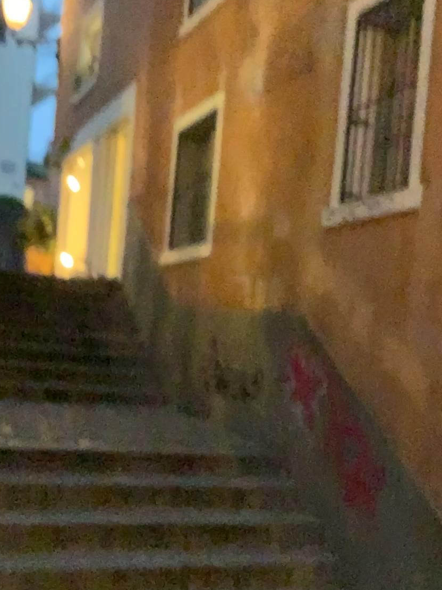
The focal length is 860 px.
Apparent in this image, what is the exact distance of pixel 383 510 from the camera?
183 inches

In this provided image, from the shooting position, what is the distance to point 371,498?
15.7ft

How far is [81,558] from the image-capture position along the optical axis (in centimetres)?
444

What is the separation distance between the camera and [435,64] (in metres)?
4.73

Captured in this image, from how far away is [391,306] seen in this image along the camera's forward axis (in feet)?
15.9

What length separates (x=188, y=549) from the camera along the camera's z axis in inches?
187
